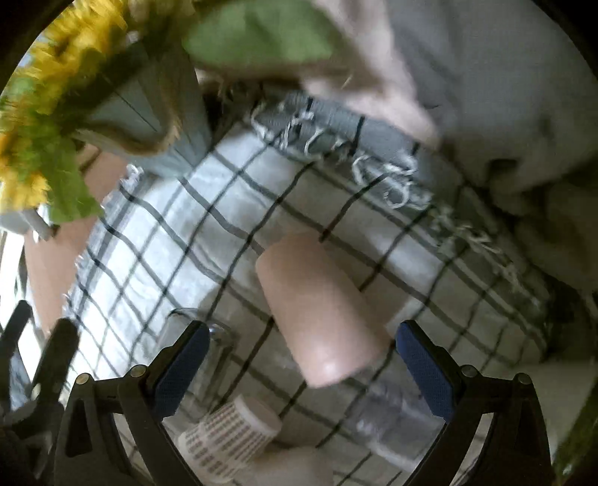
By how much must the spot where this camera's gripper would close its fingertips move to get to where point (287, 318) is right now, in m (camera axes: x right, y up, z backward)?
(-0.011, -0.007, -0.028)

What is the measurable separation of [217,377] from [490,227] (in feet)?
1.053

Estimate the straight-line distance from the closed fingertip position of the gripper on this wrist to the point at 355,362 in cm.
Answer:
4.4

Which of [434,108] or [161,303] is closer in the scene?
[434,108]

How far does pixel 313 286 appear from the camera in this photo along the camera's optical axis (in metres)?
0.154

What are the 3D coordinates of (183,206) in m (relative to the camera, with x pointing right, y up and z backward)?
(-0.139, 0.059, -0.240)

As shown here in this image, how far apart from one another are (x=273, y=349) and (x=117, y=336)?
0.698 ft

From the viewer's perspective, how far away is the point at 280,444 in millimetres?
184

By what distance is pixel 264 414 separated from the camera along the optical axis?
0.528 ft

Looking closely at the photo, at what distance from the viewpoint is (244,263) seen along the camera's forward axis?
0.729ft

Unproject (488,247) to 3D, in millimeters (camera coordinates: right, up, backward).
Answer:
(198, 9, -185)

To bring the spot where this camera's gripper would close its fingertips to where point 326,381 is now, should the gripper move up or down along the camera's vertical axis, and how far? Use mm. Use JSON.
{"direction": "down", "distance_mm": 45}

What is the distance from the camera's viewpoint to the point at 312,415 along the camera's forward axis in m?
0.190

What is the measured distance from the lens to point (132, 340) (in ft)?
0.697

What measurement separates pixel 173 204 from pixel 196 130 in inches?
3.67

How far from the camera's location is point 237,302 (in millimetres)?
215

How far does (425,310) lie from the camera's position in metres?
0.201

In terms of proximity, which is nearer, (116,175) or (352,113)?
(352,113)

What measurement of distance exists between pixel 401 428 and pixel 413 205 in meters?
0.241

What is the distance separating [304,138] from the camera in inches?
9.09

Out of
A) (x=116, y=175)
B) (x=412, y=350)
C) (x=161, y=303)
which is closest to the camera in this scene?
(x=412, y=350)

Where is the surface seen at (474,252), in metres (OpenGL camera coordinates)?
(0.186, 0.004, -0.198)

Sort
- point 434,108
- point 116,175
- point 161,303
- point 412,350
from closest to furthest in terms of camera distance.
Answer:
point 412,350 → point 434,108 → point 161,303 → point 116,175

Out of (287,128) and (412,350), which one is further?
(287,128)

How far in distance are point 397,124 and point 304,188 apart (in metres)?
0.123

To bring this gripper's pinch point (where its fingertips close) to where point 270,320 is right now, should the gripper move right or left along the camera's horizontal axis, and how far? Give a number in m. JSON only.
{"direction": "left", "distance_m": 0.031}

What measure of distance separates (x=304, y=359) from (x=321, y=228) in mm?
125
